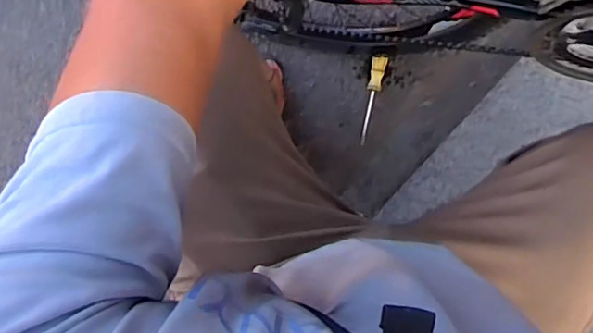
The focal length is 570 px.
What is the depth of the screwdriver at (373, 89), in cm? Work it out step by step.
Opposite edges: (384, 54), (359, 144)
Actual size across the line of sight ~ 16.2 cm
Size in pixels = sqrt((384 - 359)**2 + (144 - 54)**2) = 93 px
Distance from the camera = focal length * actual size / size in pixels = 570 * 16.2 / 93 = 99.3 cm
